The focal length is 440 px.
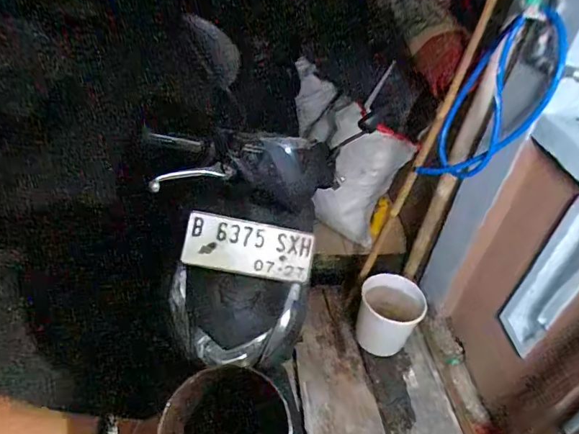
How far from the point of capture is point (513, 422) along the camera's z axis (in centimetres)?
129.4

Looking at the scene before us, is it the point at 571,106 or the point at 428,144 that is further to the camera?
the point at 428,144

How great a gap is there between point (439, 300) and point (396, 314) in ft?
0.752

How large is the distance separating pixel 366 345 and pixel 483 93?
1.074 meters

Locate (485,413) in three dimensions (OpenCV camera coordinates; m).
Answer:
(0.771, 0.775, 1.691)

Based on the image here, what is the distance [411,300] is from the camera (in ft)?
5.708

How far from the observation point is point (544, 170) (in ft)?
4.695

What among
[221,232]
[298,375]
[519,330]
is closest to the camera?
[221,232]

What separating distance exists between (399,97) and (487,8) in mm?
552

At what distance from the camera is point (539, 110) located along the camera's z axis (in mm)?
1317

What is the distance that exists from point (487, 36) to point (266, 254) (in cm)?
113.1

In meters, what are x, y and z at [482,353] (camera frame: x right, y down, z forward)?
(0.795, 0.560, 1.774)

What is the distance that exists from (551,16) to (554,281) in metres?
0.758

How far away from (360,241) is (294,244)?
4.231ft

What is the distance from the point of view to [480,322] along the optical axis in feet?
5.887

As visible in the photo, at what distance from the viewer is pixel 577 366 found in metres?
1.130

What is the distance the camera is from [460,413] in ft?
5.605

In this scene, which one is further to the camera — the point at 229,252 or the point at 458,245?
the point at 458,245

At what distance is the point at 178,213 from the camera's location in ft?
3.207

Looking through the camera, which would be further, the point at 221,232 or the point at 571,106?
the point at 571,106

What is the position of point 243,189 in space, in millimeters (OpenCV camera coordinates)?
(-98, -57, 932)

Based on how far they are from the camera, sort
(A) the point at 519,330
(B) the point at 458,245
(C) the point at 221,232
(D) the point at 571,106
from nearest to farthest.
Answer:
(C) the point at 221,232 → (D) the point at 571,106 → (A) the point at 519,330 → (B) the point at 458,245

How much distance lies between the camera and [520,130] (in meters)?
1.373
